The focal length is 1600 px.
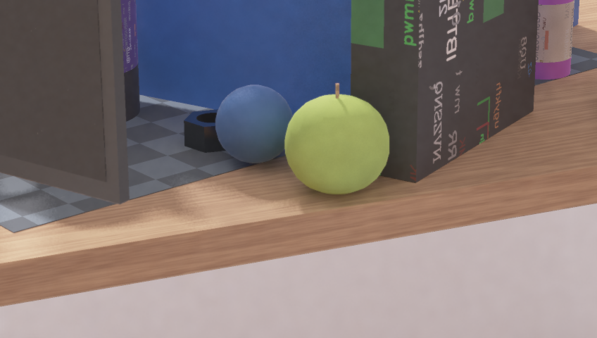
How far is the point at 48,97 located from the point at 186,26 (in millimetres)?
402

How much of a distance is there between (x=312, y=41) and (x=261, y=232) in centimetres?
21.0

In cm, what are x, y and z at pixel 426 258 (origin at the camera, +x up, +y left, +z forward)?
(-11.9, -16.9, 211.8)

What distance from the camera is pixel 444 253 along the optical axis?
2.127m

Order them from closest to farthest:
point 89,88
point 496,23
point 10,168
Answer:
point 89,88, point 10,168, point 496,23

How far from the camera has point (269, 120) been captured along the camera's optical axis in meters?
1.135

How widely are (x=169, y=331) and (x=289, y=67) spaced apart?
32.49 inches

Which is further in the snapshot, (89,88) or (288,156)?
(288,156)

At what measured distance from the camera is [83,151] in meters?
0.883

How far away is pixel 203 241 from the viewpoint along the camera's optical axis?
1.048 meters

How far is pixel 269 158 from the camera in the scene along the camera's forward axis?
45.47 inches

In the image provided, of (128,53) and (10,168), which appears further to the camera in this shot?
(128,53)

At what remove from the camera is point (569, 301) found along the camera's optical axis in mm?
2237

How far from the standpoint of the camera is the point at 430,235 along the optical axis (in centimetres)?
210.9

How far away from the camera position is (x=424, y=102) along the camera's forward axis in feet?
3.653

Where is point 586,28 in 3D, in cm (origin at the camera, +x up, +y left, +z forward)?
(13.3, -27.4, 152.1)

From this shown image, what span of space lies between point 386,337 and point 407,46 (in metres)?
1.083

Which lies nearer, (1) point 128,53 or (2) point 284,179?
(2) point 284,179

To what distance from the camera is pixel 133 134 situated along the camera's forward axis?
4.037ft

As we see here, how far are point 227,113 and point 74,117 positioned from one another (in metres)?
0.272

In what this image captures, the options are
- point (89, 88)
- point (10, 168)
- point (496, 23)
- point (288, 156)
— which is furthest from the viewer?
point (496, 23)

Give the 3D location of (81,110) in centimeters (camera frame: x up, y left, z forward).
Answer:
(3.2, 11.9, 87.5)

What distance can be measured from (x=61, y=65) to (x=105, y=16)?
0.046m
